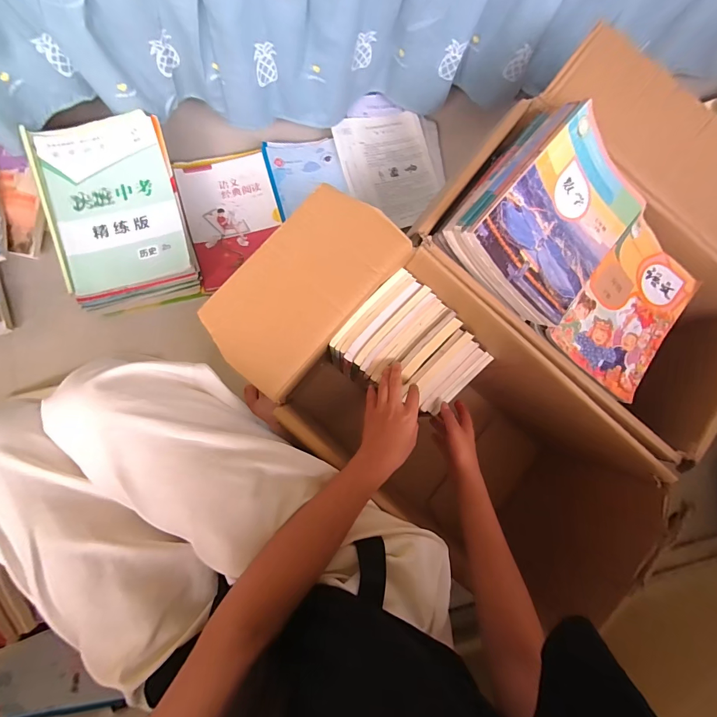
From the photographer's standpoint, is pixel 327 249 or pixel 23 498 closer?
pixel 23 498

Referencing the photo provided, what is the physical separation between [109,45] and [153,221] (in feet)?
0.811

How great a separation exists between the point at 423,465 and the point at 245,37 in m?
0.833

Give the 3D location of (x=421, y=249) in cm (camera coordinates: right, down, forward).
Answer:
(8.9, -15.4, 49.7)

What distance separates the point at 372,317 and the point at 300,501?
28.2 cm

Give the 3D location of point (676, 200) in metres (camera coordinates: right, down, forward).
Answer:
(0.514, -0.255, 0.569)

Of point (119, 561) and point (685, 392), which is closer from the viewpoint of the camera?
point (119, 561)

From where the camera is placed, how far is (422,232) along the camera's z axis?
507 millimetres

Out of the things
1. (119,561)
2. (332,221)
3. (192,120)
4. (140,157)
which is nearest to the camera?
(119,561)

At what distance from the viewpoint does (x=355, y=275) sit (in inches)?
18.33

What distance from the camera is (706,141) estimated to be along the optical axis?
545 millimetres

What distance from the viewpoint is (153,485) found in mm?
337

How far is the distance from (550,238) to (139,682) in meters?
0.716

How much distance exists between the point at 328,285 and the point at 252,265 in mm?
98

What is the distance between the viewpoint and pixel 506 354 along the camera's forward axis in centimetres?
58.0

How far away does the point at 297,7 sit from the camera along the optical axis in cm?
54.0

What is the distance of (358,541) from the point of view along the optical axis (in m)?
0.404

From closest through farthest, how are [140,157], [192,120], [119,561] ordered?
[119,561], [140,157], [192,120]

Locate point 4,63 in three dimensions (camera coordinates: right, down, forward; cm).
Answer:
(-54.2, -45.3, 53.9)

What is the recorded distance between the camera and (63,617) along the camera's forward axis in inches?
13.43

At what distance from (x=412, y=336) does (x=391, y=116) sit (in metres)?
0.575

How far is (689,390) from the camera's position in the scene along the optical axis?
2.129ft

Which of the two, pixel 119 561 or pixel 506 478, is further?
pixel 506 478
